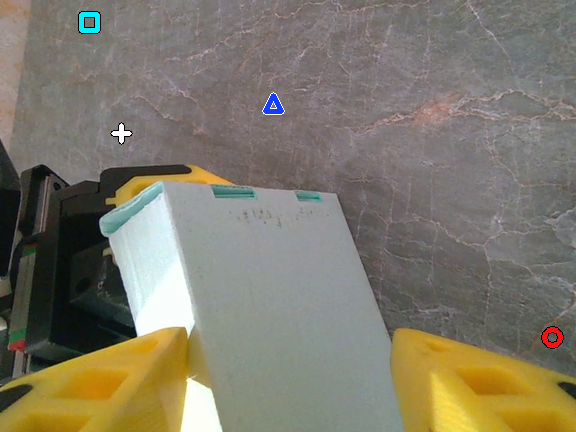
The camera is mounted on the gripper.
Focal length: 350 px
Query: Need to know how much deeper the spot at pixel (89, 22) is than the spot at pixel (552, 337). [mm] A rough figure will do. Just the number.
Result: 222
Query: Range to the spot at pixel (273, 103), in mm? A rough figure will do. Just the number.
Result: 204
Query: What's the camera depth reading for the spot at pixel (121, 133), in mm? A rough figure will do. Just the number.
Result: 313
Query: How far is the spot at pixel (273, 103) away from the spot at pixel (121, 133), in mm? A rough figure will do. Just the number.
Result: 179
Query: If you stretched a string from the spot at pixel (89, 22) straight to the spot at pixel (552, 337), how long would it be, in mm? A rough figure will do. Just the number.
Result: 439
